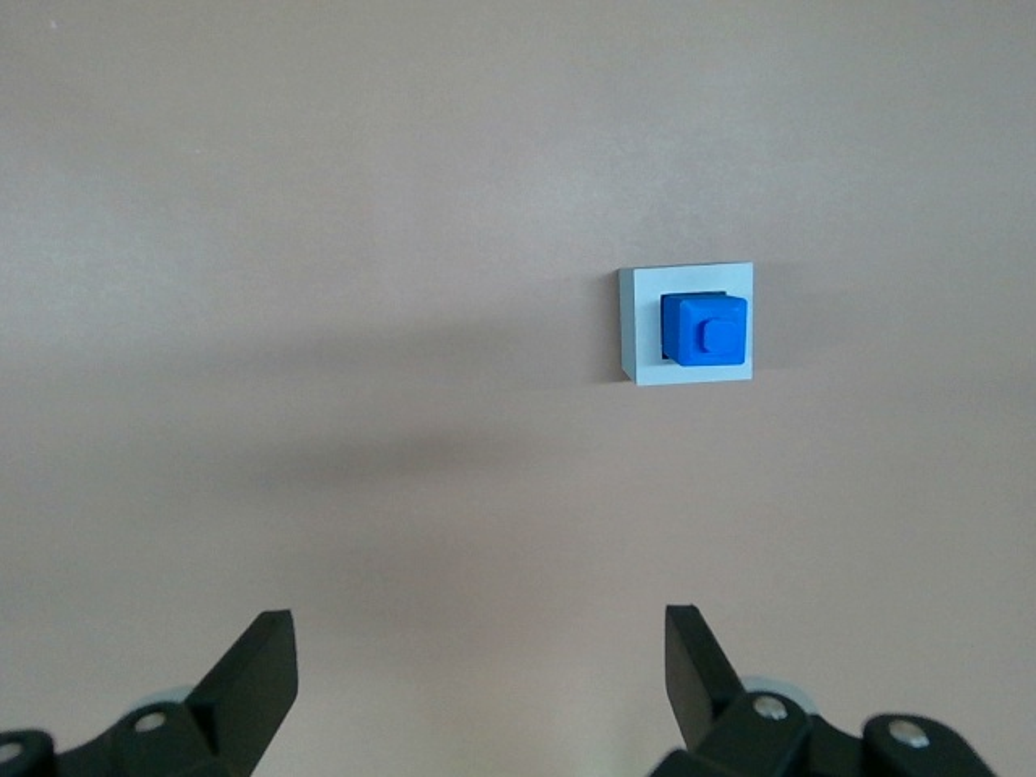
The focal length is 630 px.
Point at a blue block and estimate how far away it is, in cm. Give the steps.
Position in the image: (703, 324)
Endpoints: (662, 330), (747, 330)
Size in the image = 747 − 662 = 85 px
True size ≈ 6.0 cm
Distance from the camera = focal length × true size / size in the image = 630 × 6.0 / 85 = 44.5 cm
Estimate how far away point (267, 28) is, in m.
0.51
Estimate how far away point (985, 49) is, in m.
0.51
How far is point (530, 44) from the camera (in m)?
0.51
